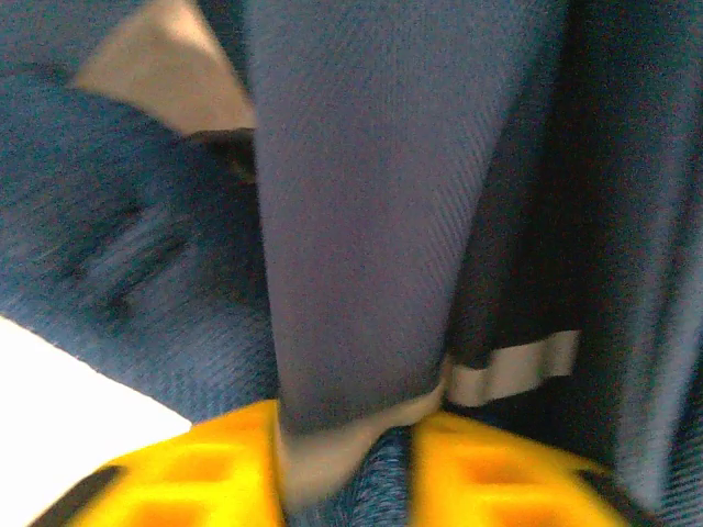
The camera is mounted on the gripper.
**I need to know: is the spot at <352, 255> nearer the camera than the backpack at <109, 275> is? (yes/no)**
Yes

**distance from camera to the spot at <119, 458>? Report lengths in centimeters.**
7 centimeters

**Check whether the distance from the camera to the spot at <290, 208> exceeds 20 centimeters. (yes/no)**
No

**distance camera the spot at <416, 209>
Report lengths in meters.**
0.07 meters

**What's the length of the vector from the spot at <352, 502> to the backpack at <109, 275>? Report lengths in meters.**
0.07 meters

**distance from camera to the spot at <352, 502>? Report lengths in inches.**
3 inches

